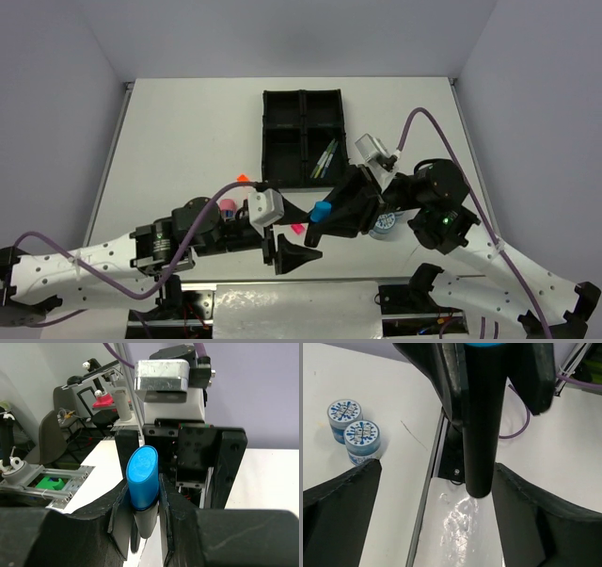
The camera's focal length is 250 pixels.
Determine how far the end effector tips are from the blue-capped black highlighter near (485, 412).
about 7.3 cm
